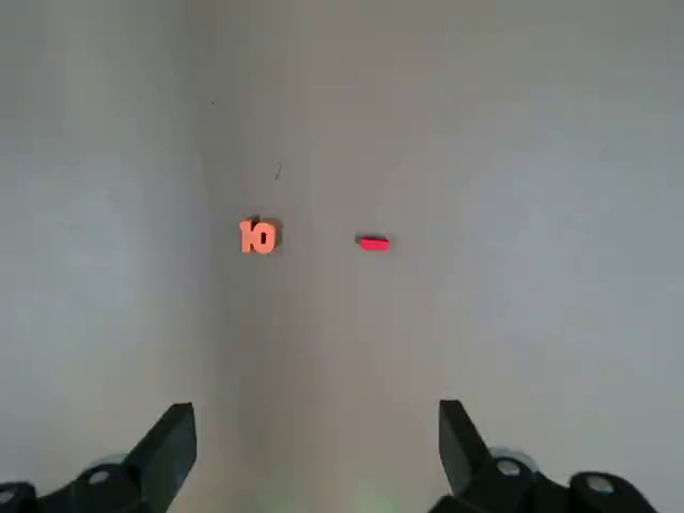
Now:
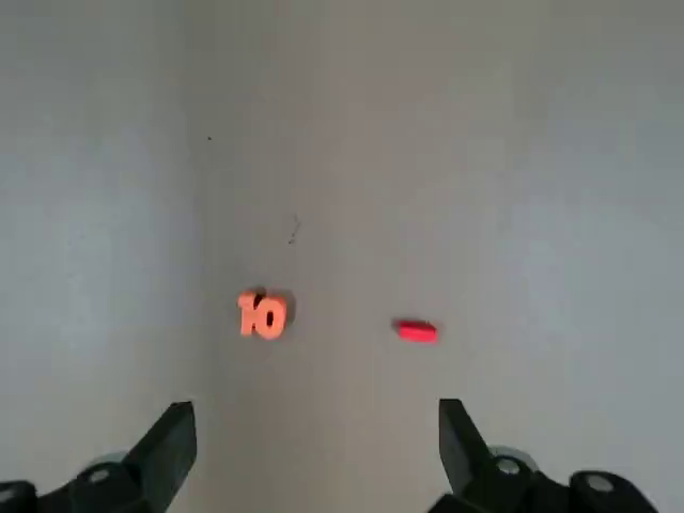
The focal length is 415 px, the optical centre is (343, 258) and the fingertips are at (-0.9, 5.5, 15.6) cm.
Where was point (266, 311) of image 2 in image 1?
[260, 232]
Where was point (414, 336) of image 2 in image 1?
[371, 246]
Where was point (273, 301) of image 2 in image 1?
[265, 225]
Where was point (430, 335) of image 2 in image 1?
[384, 245]
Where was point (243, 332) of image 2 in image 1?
[243, 250]
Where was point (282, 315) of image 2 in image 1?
[273, 235]
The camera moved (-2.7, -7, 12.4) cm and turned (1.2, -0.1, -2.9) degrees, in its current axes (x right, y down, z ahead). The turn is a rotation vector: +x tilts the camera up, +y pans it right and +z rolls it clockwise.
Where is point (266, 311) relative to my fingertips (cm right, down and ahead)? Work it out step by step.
Match in image 1: (260, 232)
Lens distortion: small
With the camera's turn undone = (260, 232) rotated by (-1.2, 0.1, 2.9) degrees = (262, 237)
Parallax in y = 237 − 311 = -74 px
Pixels from centre = 237 − 258 = -21 px
Depth = (focal length × move down − pixels from centre × move ahead) / parallax = (415 × (-7) − (-21) × 12.4) / (-74) = (-2905 − (-260.4)) / (-74) = -2644.6 / (-74) = 35.7 cm
Right of the camera = (x − centre x) × depth / focal length = (266 − 343) × 35.7 / 415 = -6.6 cm
Down from the camera = (y − centre y) × depth / focal length = (311 − 258) × 35.7 / 415 = 4.6 cm
From the fingertips = (right, down, depth) − fingertips = (-6.6, 4.6, 35.7) − (-0.9, 5.5, 15.6) = (-5.7, -0.9, 20.1) cm
Between the fingers? no
